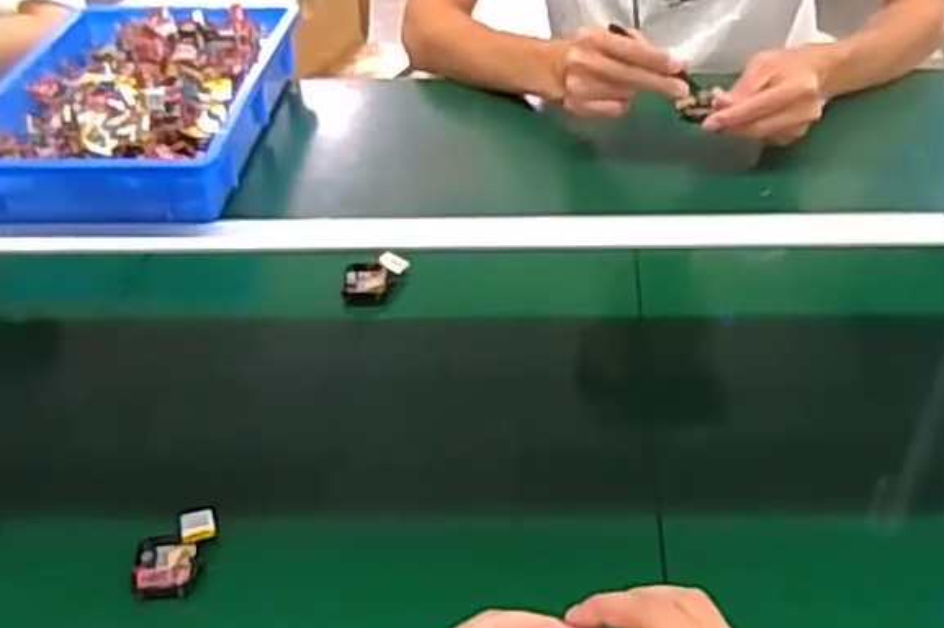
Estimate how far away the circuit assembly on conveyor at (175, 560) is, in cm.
60.1
